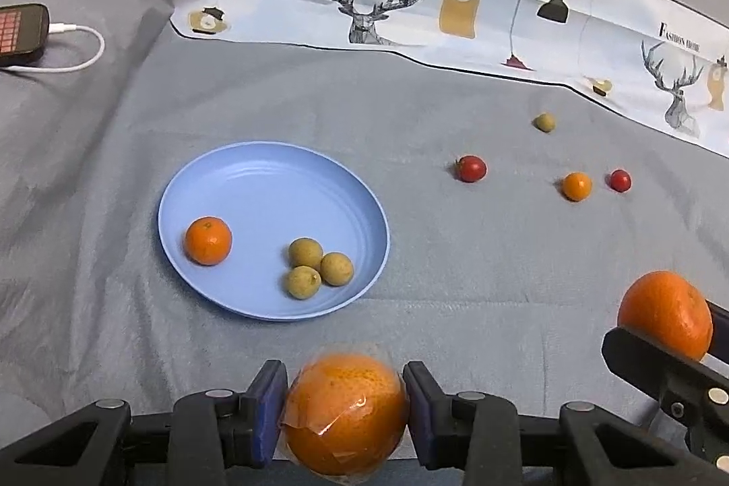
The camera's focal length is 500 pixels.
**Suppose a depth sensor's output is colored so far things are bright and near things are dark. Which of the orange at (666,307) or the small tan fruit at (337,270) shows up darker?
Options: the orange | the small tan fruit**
the orange

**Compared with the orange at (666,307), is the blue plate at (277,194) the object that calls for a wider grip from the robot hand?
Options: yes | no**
yes

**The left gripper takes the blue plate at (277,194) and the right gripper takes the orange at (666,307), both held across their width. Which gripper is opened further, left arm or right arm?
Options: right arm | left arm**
left arm

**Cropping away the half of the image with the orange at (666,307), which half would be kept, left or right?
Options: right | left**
left

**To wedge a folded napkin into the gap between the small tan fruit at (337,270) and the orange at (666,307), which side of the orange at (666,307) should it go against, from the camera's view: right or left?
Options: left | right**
left

